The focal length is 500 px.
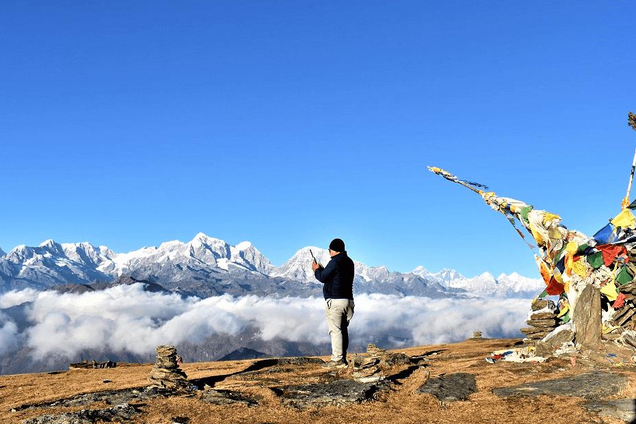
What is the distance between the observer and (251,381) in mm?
13136

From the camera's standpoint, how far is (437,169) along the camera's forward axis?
19.2 meters

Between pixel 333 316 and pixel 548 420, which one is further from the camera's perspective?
pixel 333 316

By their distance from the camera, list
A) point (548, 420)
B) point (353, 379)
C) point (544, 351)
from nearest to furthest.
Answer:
point (548, 420), point (353, 379), point (544, 351)

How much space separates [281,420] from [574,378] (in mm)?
6997

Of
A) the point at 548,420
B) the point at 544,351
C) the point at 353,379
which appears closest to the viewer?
the point at 548,420

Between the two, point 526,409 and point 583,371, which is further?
point 583,371

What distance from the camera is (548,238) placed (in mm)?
16161

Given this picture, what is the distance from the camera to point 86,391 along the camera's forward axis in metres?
12.2

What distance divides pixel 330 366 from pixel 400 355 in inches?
119

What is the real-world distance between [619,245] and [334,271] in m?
8.81

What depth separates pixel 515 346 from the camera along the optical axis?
18383mm

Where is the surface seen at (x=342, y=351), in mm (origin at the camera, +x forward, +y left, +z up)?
(13892, -694, -3799)

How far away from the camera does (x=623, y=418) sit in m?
8.85

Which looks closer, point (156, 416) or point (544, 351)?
point (156, 416)

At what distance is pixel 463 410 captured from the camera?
998 centimetres

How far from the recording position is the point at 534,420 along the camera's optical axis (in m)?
9.18

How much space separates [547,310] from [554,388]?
581 centimetres

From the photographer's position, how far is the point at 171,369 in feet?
40.7

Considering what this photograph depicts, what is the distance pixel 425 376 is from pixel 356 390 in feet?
8.14

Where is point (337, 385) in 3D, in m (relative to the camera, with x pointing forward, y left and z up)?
(11.42, -0.45, -3.88)

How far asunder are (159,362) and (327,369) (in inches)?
174

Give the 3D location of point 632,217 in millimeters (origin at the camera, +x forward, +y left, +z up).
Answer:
(15396, -9802, -174)
